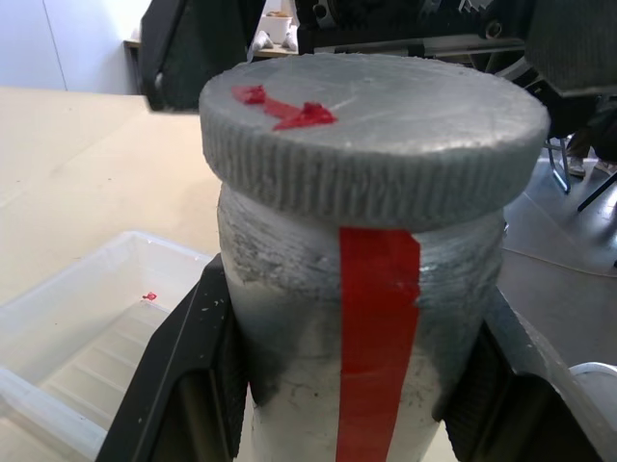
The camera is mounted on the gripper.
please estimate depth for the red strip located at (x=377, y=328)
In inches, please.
2.1 in
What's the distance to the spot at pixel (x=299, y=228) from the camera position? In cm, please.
5.2 cm
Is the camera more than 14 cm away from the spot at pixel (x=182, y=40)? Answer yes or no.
no
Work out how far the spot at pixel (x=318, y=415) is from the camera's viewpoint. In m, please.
0.064 m
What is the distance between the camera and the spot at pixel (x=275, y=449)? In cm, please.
7.7 cm
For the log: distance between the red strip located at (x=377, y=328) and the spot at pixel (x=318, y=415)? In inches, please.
0.8 in
